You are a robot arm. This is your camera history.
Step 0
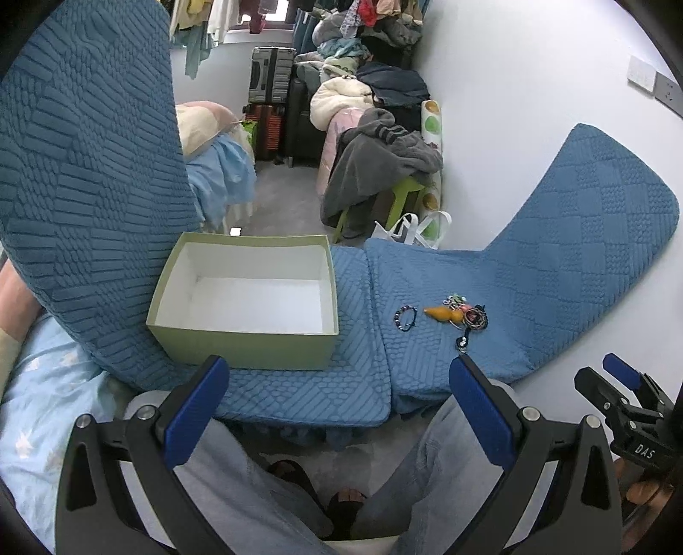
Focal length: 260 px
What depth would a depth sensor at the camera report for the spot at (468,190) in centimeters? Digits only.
86.7
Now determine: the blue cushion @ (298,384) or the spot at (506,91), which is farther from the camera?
spot at (506,91)
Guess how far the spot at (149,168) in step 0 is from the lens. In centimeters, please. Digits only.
27.5
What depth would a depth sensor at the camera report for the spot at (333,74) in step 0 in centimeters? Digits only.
115.4
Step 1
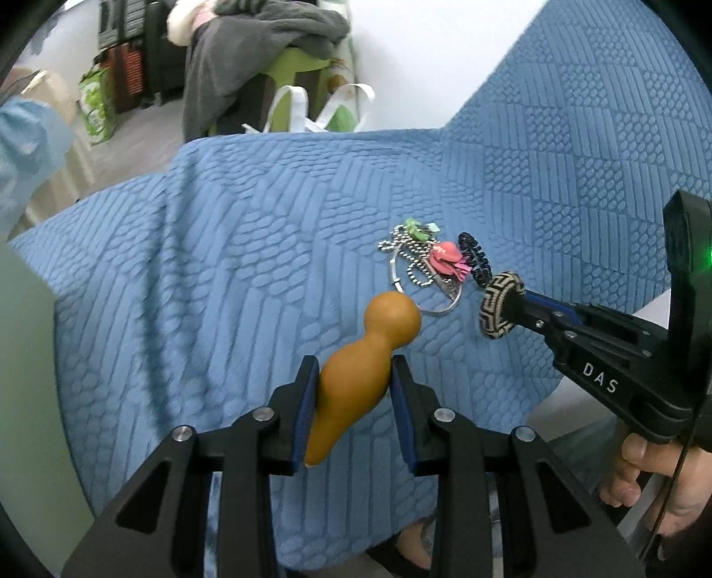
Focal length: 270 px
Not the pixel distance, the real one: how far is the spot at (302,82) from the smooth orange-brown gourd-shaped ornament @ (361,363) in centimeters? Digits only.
68.0
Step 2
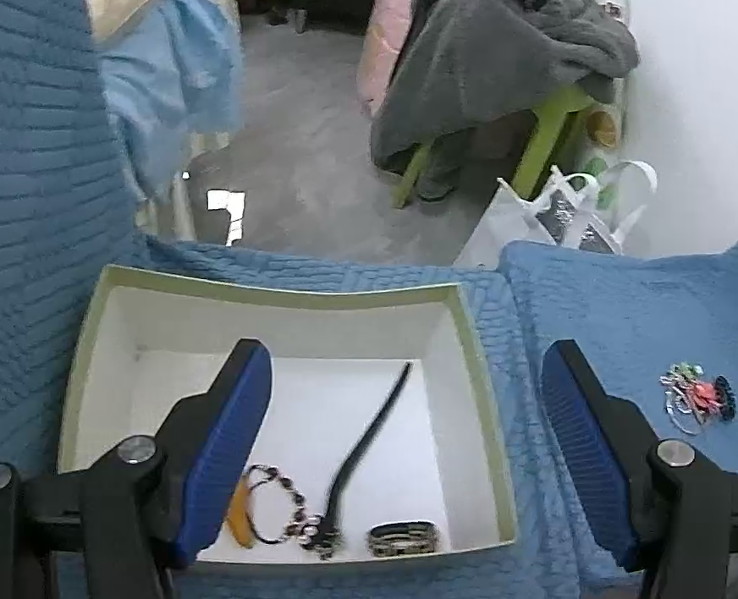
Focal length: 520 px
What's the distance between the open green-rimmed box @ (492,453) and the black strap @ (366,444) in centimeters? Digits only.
12.0
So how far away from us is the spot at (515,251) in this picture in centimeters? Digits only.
53.1
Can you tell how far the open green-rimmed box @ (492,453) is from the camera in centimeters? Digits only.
28.9
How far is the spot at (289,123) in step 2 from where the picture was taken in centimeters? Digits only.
124.0
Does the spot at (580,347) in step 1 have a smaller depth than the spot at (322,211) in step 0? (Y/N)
Y
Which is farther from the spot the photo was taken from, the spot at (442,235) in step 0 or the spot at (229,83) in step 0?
spot at (229,83) in step 0
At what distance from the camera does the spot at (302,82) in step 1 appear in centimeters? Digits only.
50.6
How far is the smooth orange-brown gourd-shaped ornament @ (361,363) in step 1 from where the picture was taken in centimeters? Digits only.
10.6
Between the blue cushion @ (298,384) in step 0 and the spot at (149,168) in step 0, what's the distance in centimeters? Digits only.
38.1
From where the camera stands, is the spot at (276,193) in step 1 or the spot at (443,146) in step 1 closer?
spot at (276,193) in step 1
